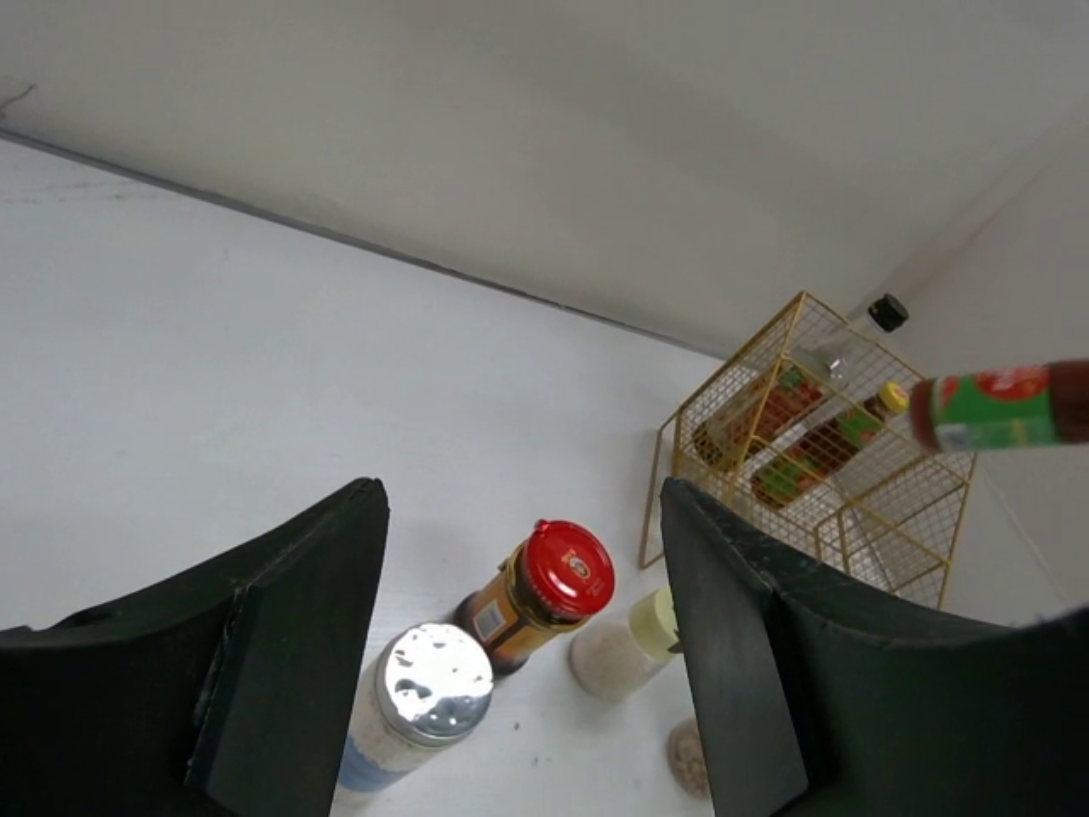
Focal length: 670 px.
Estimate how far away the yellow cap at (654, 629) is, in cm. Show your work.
Real size ≈ 4.6 cm
Endpoints: (648, 596), (660, 659)
Size in the image = √((660 − 648)² + (659 − 596)²) = 64 px
Distance = focal length × real size ÷ size in the image = 670 × 4.6 ÷ 64 = 48.2 cm
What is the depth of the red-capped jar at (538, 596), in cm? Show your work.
Real size ≈ 6.0 cm
Endpoints: (508, 557), (567, 632)
Size in the image = √((567 − 508)² + (632 − 557)²) = 95 px
Distance = focal length × real size ÷ size in the image = 670 × 6.0 ÷ 95 = 42.3 cm
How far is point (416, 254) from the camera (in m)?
0.773
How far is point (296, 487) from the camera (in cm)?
50.5
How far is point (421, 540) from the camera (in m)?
0.536
